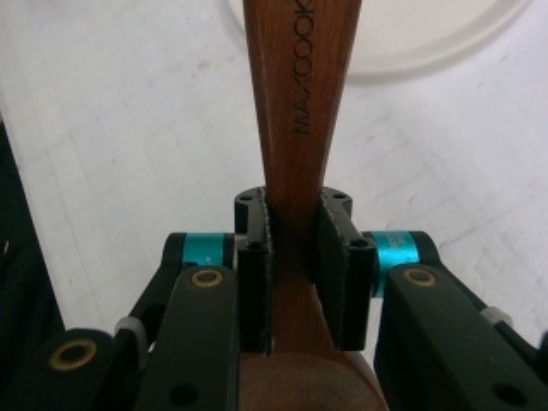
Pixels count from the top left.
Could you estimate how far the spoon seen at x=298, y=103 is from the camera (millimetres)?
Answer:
roughly 80 millimetres
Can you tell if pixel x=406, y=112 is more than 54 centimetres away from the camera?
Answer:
no
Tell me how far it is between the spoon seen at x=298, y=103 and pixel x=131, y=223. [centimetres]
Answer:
roughly 18.6 centimetres
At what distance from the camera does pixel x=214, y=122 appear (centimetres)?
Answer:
roughly 24.1 centimetres
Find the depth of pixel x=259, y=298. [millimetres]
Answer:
roughly 76 millimetres
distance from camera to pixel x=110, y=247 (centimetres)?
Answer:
roughly 23.3 centimetres
